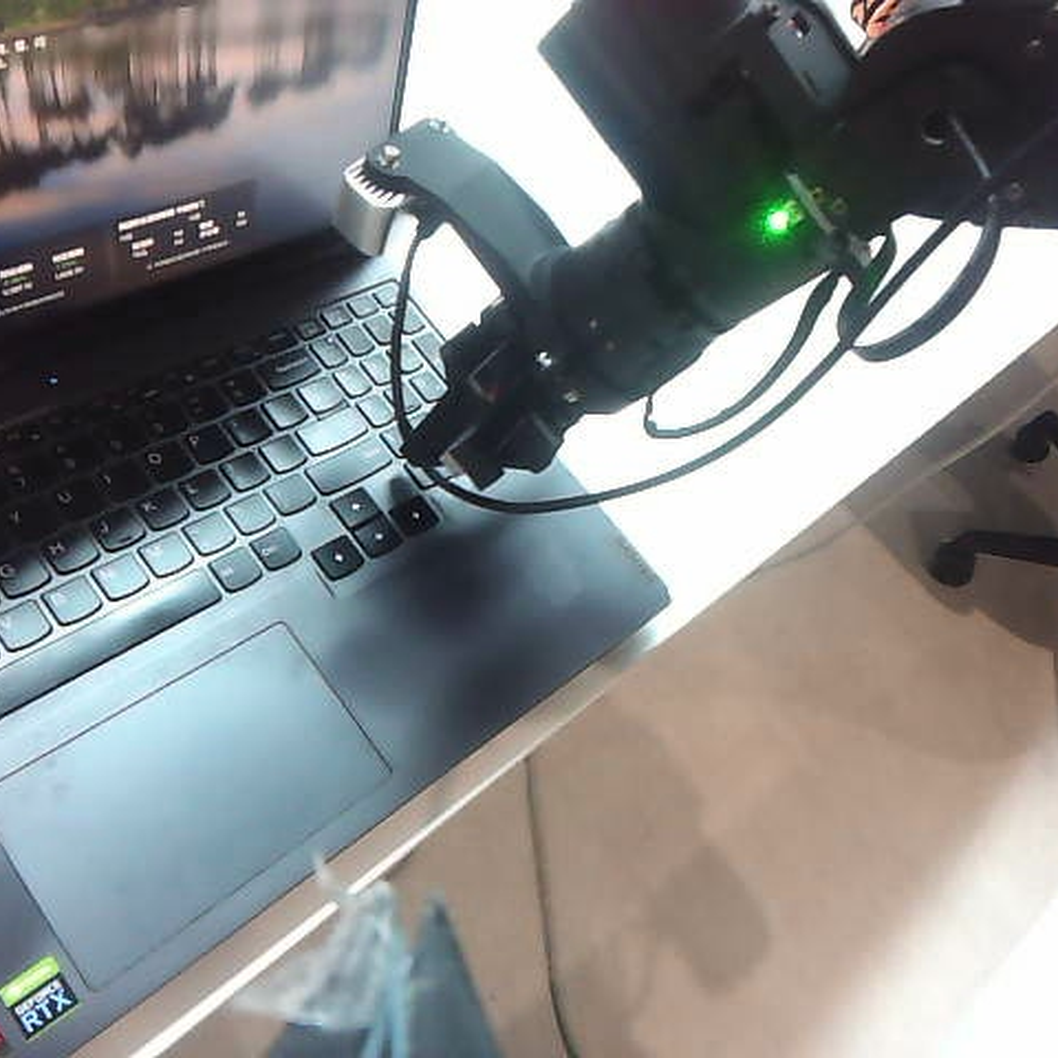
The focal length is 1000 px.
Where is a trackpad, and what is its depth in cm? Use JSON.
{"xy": [155, 814], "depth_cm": 34.6}
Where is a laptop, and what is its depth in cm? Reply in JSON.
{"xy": [135, 627], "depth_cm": 37.6}
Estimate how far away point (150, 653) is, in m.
0.37
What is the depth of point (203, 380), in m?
0.44
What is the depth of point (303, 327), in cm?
47.2
